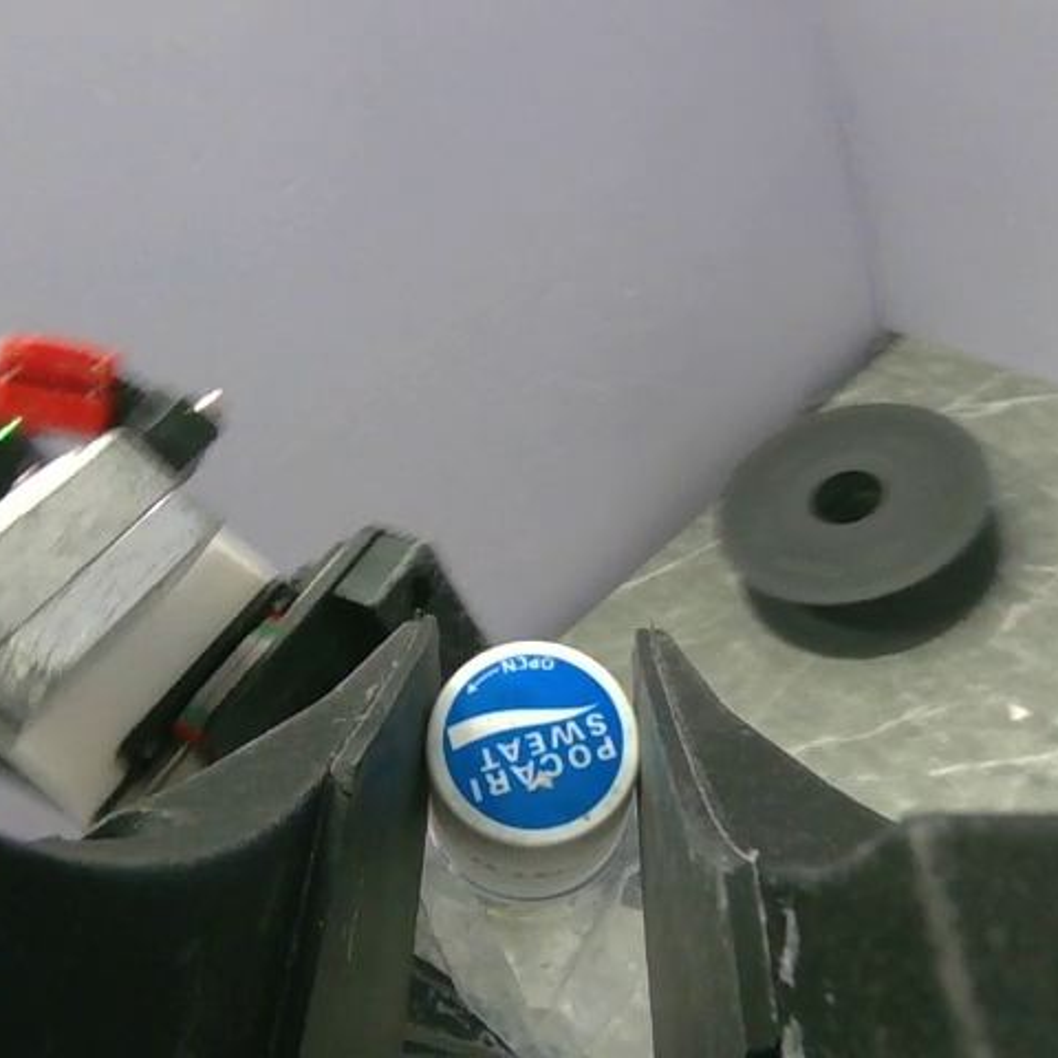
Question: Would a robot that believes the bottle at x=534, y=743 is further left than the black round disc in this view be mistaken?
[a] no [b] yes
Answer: a

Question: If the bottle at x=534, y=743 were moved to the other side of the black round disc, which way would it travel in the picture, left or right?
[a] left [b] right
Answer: b

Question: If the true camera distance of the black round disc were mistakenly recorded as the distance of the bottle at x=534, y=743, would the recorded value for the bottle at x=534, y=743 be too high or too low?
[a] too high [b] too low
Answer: a

